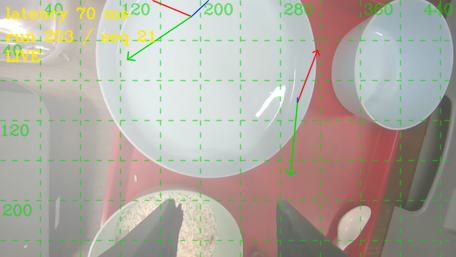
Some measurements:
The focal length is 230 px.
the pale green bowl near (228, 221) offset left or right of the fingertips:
0.001 m to the right
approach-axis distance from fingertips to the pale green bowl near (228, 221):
0.077 m
